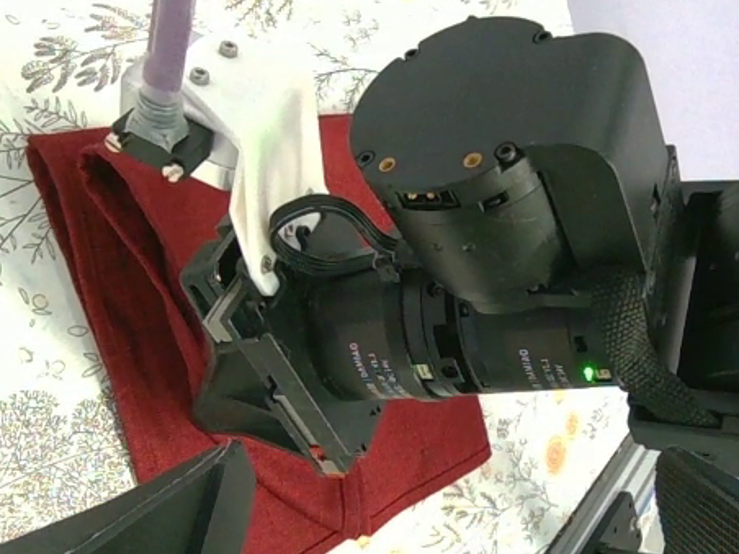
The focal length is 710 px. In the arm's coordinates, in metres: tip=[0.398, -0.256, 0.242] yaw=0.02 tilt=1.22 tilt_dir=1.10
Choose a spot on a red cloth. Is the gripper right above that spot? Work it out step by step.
Red cloth: pixel (134, 223)
Spot straight below the gripper: (15, 441)
Error right in the image ≈ 0.039 m
Error up in the image ≈ 0.099 m
Image right, in the arm's axes = (cos(yaw), sin(yaw)) = (cos(0.02), sin(0.02)) = (1.000, 0.020)
Image up, in the arm's axes = (-sin(yaw), cos(yaw)) = (-0.020, 1.000)
Move = error right × image right + error up × image up = 0.039 × (1.000, 0.020) + 0.099 × (-0.020, 1.000) = (0.037, 0.100) m
Goal = tip + move = (0.398, -0.256) + (0.037, 0.100) = (0.435, -0.156) m
Length of the move = √(0.037² + 0.100²) = 0.107 m
Lined up (within 0.02 m)? 0.107 ≥ 0.02, so no
